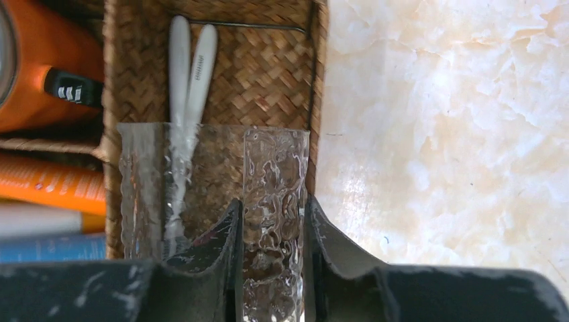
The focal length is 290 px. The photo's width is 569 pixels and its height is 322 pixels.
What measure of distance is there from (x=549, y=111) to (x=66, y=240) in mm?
359

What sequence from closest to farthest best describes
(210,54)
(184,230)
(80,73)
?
(80,73)
(210,54)
(184,230)

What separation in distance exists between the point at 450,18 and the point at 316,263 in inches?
9.01

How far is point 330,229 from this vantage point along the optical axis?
0.331 feet

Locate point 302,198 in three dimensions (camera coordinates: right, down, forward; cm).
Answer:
(0.8, 1.7, 13.6)

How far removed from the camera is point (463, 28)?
216 mm

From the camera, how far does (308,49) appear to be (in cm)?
21.7

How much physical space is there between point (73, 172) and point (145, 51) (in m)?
0.093

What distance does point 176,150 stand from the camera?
218mm

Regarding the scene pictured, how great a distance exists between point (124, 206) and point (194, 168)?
72 mm

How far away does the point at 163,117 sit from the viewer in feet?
0.673

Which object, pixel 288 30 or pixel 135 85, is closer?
pixel 135 85

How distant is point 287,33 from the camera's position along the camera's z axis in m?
0.215

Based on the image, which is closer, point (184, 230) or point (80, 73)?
point (80, 73)

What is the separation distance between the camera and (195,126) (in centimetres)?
22.0

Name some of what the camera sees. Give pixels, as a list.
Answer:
- basket [317, 100]
- smooth clear tray [275, 161]

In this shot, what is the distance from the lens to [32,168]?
0.180 meters

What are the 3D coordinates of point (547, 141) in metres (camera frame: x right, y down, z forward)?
(0.204, -0.016, 0.223)
